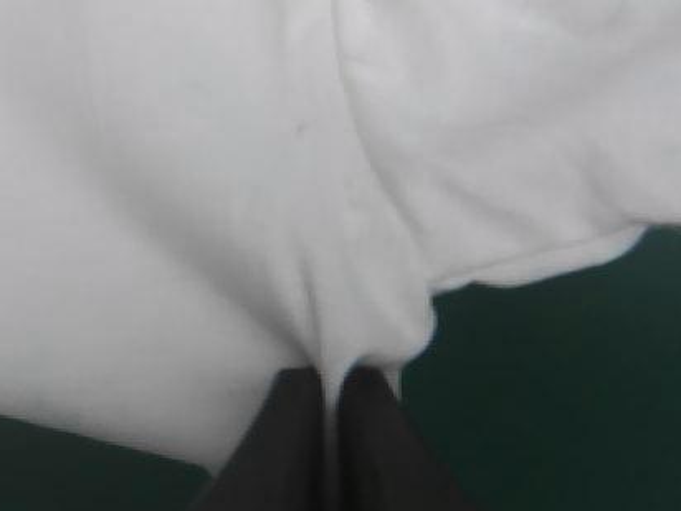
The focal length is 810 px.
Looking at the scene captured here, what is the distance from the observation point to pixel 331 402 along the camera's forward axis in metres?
0.11

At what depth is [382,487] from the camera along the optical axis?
0.09 meters

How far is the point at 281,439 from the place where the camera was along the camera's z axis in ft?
0.32

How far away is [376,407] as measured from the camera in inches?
4.13

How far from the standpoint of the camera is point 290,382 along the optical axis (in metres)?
0.11

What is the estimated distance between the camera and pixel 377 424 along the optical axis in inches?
3.95

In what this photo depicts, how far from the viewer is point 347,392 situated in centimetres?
11.0

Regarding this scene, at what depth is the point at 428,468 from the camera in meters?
0.09

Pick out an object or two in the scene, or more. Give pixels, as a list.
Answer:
- T-shirt [86,136]

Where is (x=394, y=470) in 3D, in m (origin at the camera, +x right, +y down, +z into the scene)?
(0.006, 0.023, 0.090)
